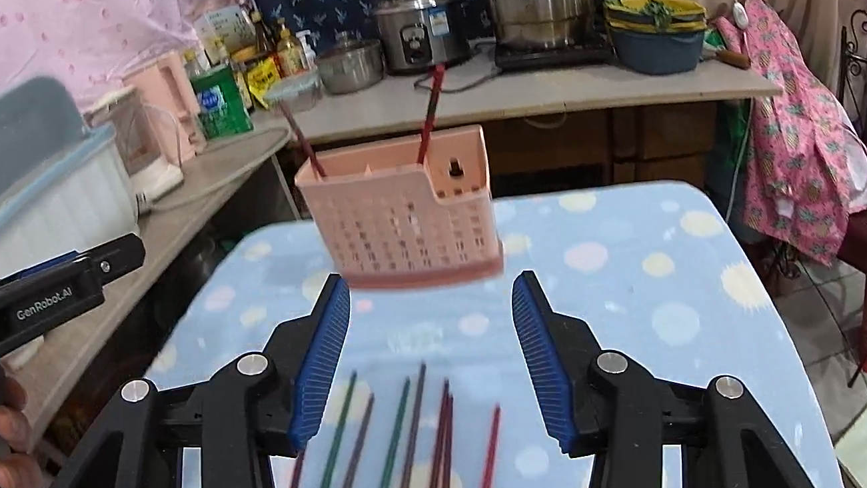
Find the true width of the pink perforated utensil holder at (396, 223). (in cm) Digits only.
18.1
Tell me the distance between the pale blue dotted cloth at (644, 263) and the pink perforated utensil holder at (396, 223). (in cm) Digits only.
26.1
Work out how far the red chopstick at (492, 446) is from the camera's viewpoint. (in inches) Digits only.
10.3
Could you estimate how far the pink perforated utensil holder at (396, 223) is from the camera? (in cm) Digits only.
40.3
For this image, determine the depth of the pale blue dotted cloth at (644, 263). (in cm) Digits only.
38.4
